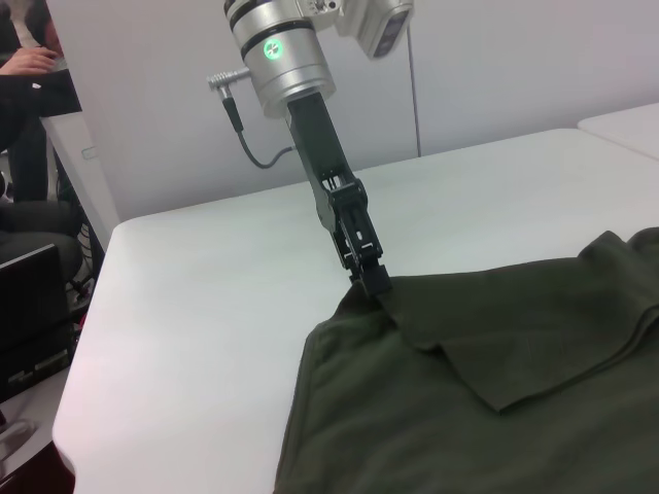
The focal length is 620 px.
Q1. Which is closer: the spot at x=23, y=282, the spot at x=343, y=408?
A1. The spot at x=343, y=408

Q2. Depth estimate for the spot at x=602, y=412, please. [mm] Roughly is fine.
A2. ~344 millimetres

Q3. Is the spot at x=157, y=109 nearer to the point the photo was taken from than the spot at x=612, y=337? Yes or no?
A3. No

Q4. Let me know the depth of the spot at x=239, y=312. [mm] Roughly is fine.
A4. ~507 millimetres

